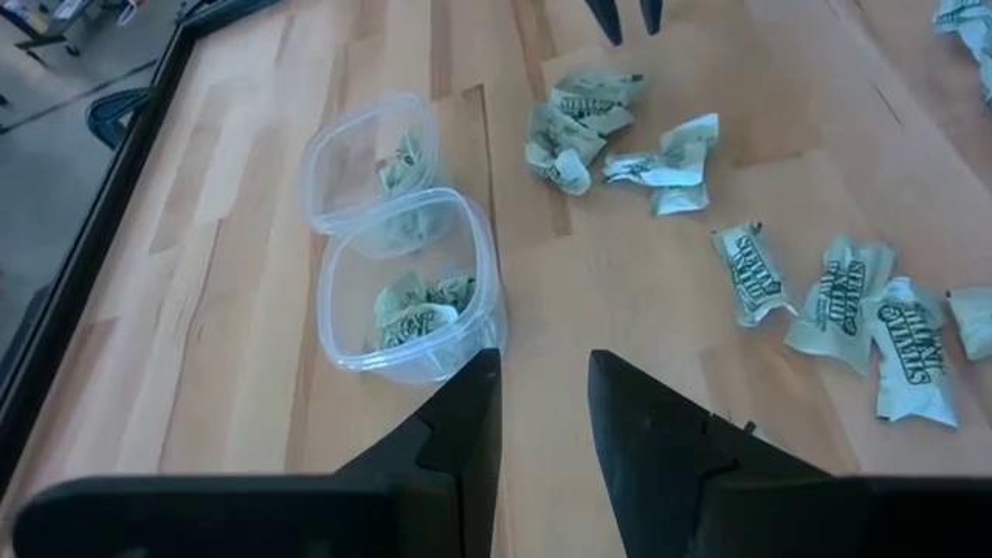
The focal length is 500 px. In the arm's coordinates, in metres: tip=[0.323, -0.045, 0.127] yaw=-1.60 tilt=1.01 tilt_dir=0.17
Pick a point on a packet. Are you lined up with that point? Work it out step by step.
Packet: pixel (828, 334)
Where the gripper would land, going straight down: (619, 497)
Offset right in the picture ~ 0.093 m
Offset up in the picture ~ 0.051 m
Picture right, in the arm's axes = (cos(yaw), sin(yaw)) = (cos(-1.60), sin(-1.60)) = (-0.029, -1.000)
Picture up, in the arm's axes = (-sin(yaw), cos(yaw)) = (1.000, -0.029)
Move = offset right * picture right + offset up * picture up = 0.093 * (-0.029, -1.000) + 0.051 * (1.000, -0.029) = (0.048, -0.094) m
Goal = tip + move = (0.323, -0.045) + (0.048, -0.094) = (0.371, -0.139) m
Length of the move = sqrt(0.048**2 + (-0.094)**2) = 0.106 m
Lined up (within 0.02 m)? 0.106 >= 0.02, so no
